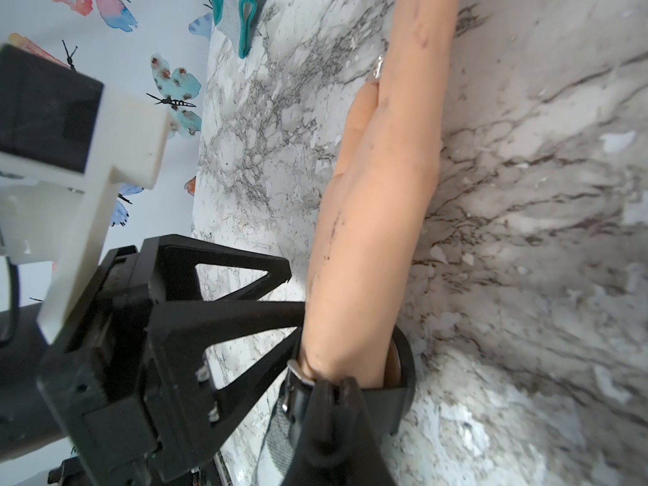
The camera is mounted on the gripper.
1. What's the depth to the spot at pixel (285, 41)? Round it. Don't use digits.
twenty-seven centimetres
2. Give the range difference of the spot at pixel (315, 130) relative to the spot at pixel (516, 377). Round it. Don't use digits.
twelve centimetres
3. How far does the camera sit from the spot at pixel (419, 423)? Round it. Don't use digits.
thirteen centimetres
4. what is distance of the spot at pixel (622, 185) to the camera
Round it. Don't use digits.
eight centimetres
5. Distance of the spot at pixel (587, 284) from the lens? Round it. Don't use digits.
eight centimetres
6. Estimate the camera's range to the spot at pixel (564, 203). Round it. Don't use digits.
nine centimetres
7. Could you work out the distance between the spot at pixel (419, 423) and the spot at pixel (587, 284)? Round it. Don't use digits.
nine centimetres
